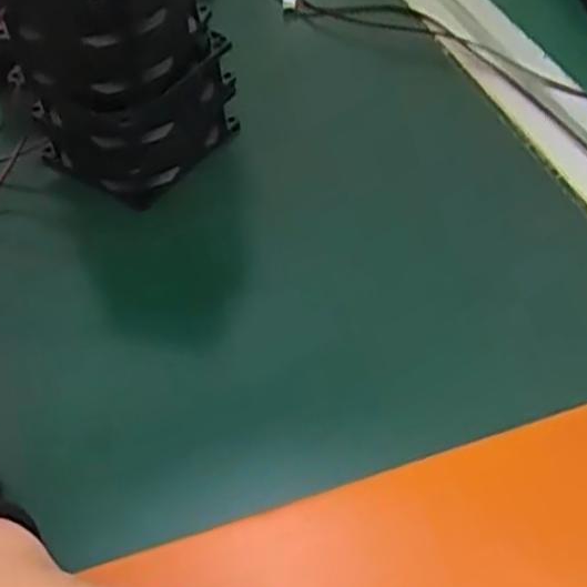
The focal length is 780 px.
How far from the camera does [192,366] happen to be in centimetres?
54.4

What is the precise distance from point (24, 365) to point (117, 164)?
0.521 ft

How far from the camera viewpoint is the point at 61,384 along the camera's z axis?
19.55 inches

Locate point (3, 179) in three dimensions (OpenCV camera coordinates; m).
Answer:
(-0.156, -0.061, 0.404)

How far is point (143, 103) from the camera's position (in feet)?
1.205

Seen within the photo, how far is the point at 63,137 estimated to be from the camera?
0.400 metres

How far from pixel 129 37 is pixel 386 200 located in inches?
7.79

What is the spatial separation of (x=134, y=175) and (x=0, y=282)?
0.112 m

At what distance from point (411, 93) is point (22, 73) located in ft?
0.710

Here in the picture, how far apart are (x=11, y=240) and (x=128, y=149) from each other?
102mm

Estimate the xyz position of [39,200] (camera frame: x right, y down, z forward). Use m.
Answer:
(-0.146, -0.053, 0.433)

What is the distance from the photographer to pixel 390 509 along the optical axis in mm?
259

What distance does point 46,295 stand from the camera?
0.467m

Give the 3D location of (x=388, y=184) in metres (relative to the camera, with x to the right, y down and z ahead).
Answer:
(0.055, -0.065, 0.477)

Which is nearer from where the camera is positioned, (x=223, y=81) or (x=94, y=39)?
(x=94, y=39)

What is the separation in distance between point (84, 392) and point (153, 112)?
0.221 metres

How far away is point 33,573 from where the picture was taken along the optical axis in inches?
8.11

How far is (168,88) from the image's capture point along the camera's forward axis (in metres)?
0.367

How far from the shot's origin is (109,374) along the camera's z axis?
51.9 centimetres
